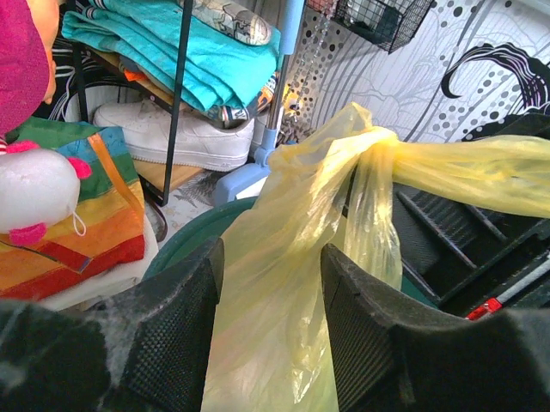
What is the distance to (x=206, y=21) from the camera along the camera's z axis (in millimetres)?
507

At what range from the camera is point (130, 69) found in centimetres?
44.7

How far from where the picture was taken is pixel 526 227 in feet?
0.446

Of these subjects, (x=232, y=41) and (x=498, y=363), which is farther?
(x=232, y=41)

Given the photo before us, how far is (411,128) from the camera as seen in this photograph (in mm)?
775

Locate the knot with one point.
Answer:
[371,148]

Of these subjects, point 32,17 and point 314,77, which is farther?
point 314,77

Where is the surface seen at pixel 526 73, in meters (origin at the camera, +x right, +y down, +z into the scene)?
(0.460, -0.253, 0.604)

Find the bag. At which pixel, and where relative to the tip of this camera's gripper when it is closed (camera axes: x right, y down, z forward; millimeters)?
(284, 283), offset (6, 18, 6)

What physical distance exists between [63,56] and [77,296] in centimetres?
37.9

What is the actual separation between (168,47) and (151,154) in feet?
0.691

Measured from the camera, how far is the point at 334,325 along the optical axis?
0.374ft

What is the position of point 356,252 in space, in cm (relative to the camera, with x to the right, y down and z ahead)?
(3.1, 1.6, 12.7)

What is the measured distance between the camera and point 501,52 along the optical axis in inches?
23.98

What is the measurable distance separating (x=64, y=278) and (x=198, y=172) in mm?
302

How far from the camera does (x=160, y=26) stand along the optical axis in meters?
0.440

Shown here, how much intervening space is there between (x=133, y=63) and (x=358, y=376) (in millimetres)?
477

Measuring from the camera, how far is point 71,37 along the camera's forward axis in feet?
1.520

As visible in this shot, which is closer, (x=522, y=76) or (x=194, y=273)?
(x=194, y=273)
